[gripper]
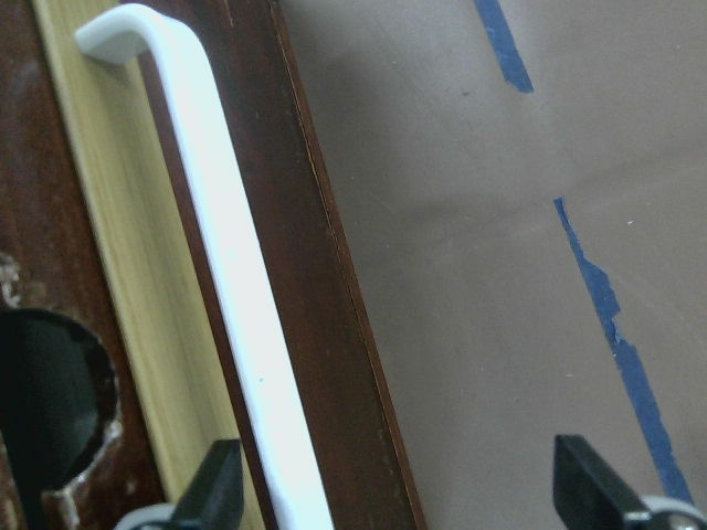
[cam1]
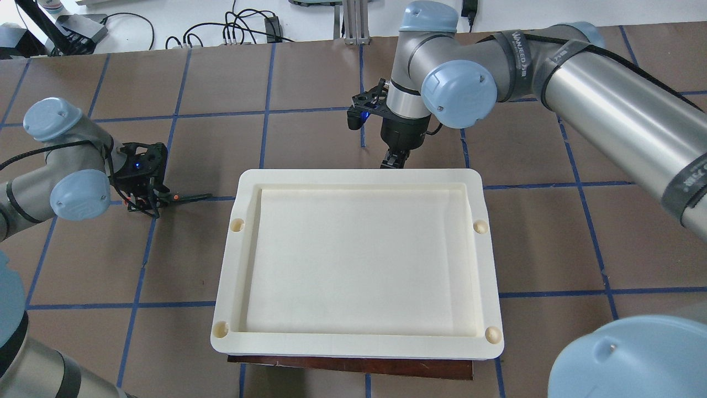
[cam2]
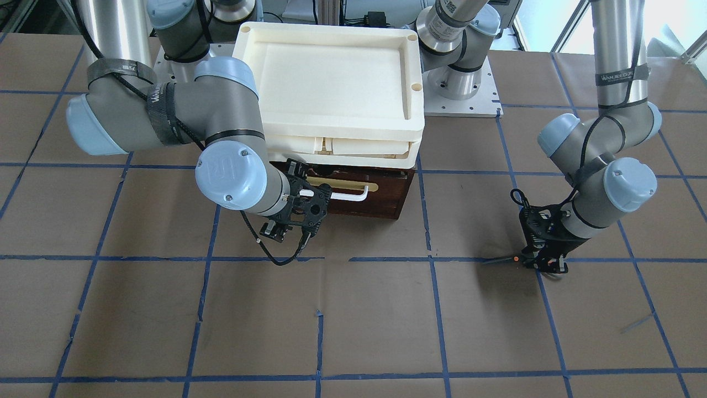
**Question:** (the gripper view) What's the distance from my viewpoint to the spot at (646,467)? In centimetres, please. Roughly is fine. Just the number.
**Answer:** 24

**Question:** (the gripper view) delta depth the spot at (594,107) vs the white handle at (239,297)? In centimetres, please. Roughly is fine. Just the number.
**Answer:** 12

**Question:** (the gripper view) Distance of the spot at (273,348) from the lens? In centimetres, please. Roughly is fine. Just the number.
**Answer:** 11

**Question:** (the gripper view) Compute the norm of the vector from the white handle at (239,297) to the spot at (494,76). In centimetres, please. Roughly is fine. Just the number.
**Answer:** 19

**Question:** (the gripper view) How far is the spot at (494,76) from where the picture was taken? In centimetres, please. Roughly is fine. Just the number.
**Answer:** 24

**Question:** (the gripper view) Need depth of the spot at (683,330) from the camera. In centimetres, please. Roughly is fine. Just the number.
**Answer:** 22

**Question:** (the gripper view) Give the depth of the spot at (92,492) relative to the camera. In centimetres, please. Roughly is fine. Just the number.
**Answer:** 11

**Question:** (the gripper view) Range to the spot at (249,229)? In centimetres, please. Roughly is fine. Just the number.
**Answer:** 11

